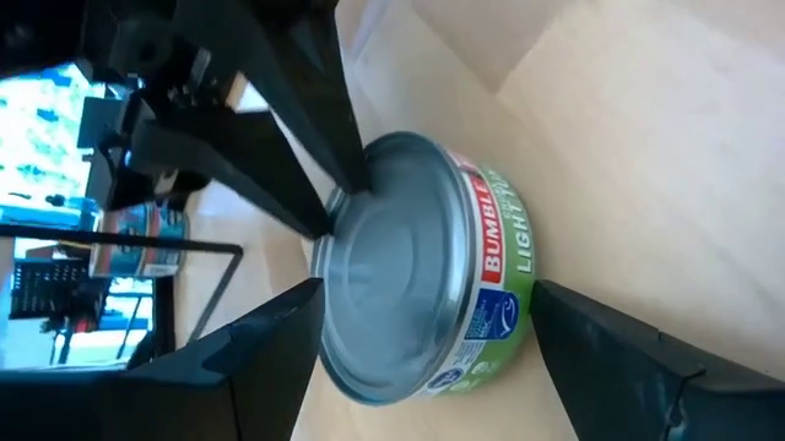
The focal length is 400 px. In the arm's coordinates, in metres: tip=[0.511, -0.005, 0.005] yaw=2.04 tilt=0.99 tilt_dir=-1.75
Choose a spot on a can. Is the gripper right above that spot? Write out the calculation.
Can: pixel (423, 261)
Spot straight below the gripper: (432, 293)
Offset right in the image ≈ 0.005 m (as if seen from straight overhead; perspective puts the point's pixel left of the landing spot)
Offset up in the image ≈ 0.008 m
Image right, in the arm's axes = (cos(yaw), sin(yaw)) = (cos(2.04), sin(2.04)) = (-0.452, 0.892)
Image up, in the arm's axes = (-sin(yaw), cos(yaw)) = (-0.892, -0.452)
Move = offset right × image right + offset up × image up = 0.005 × (-0.452, 0.892) + 0.008 × (-0.892, -0.452) = (-0.009, 0.001) m
Target = tip + move = (0.511, -0.005) + (-0.009, 0.001) = (0.502, -0.004) m
Length of the move = √((-0.009)² + 0.001²) = 0.009 m
Lined up (within 0.02 m)? 0.009 < 0.02, so yes
